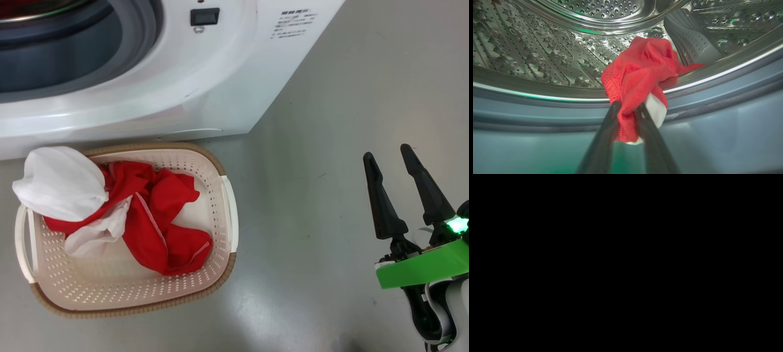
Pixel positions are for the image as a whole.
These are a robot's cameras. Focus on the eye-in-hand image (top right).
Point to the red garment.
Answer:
(640, 65)

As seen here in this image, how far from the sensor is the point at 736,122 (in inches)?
3.72

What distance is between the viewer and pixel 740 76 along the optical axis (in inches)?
3.90

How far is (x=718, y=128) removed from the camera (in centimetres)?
10.1

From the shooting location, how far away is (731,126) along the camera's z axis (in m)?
0.096

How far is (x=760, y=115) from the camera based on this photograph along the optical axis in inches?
3.45

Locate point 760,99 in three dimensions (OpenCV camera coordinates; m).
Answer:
(0.106, 0.004, 0.090)

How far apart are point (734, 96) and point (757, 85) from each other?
0.020 meters

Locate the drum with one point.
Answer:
[546, 48]

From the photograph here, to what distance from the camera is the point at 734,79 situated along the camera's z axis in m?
0.100

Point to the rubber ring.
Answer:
[546, 113]

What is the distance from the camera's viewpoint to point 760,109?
0.088 metres

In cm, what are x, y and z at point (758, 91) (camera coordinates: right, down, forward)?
(10.6, -0.3, 9.2)

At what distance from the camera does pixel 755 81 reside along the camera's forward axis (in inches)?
3.69
